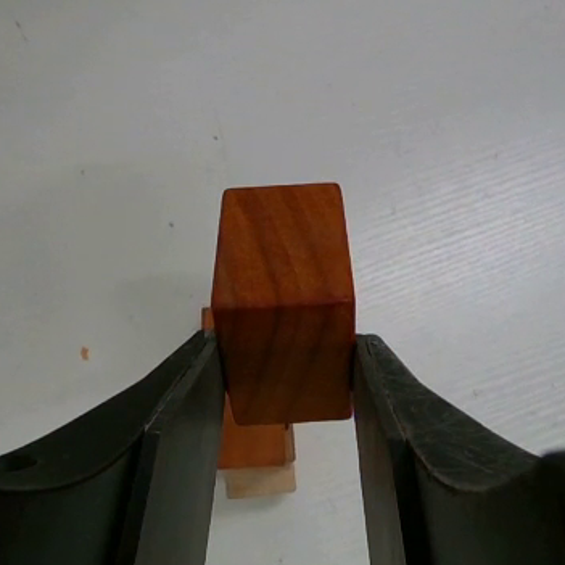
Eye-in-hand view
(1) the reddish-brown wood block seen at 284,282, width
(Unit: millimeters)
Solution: approximately 29 millimetres
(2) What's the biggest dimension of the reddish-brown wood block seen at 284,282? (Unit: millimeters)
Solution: approximately 57 millimetres
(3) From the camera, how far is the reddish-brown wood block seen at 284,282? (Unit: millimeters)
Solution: approximately 132 millimetres
